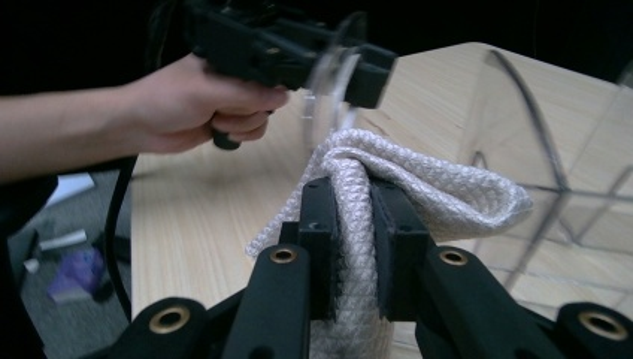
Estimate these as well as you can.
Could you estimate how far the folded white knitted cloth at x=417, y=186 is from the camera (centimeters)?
9.8 cm
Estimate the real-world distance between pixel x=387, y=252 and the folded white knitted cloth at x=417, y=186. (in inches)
1.2 in
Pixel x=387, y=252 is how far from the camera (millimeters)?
74 mm
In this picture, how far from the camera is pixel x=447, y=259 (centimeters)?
6.9 cm
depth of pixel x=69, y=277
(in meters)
0.949 m
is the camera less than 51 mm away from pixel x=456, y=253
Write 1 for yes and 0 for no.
0
